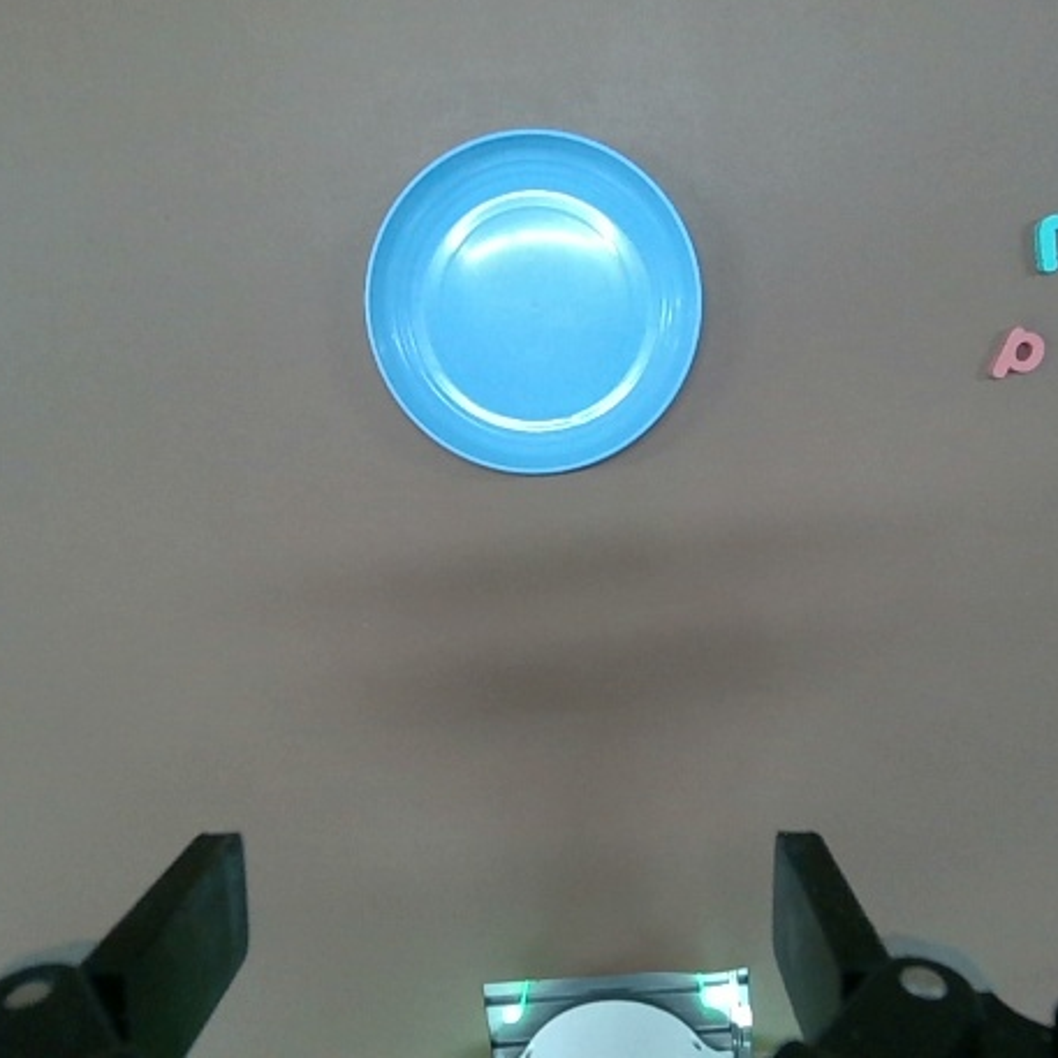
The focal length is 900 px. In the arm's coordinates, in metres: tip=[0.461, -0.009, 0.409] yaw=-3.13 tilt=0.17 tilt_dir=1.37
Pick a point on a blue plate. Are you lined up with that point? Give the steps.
Blue plate: pixel (533, 281)
Going straight down, the gripper lands at: (574, 451)
Offset right in the picture ~ -0.023 m
Offset up in the picture ~ 0.102 m
Picture right, in the arm's axes = (cos(yaw), sin(yaw)) = (cos(-3.13), sin(-3.13)) = (-1.000, -0.012)
Picture up, in the arm's axes = (-sin(yaw), cos(yaw)) = (0.012, -1.000)
Move = offset right * picture right + offset up * picture up = -0.023 * (-1.000, -0.012) + 0.102 * (0.012, -1.000) = (0.024, -0.102) m
Target = tip + move = (0.461, -0.009) + (0.024, -0.102) = (0.485, -0.111) m
Distance to move = sqrt(0.024**2 + (-0.102)**2) = 0.105 m
Lined up (within 0.02 m)? 0.105 >= 0.02, so no
